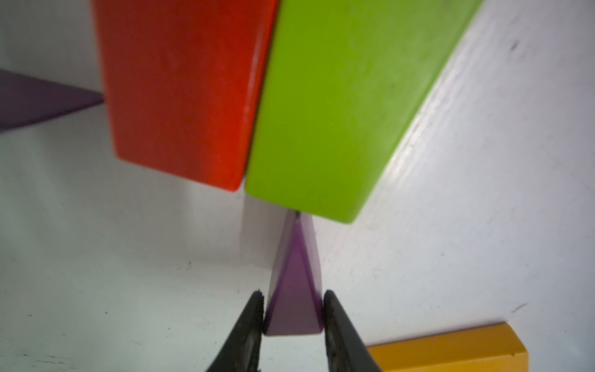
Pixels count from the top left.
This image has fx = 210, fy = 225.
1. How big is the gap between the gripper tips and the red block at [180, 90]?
90 millimetres
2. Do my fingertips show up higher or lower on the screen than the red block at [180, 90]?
lower
